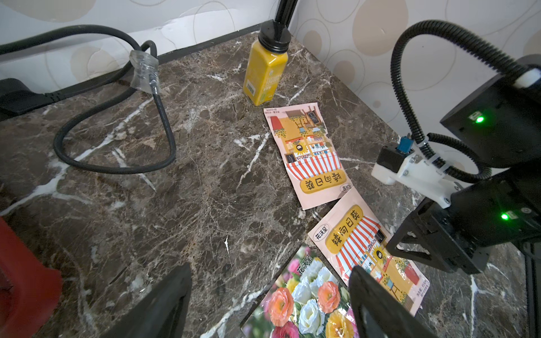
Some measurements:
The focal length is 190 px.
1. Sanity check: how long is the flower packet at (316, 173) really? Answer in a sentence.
Taking its longest dimension, the flower packet at (316, 173) measures about 173 millimetres.
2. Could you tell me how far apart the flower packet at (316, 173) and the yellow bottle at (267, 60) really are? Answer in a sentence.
The distance of the flower packet at (316, 173) from the yellow bottle at (267, 60) is about 170 millimetres.
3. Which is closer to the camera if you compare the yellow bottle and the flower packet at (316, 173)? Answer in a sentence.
Looking at the yellow bottle and the flower packet at (316, 173), the camera sits closer to the yellow bottle.
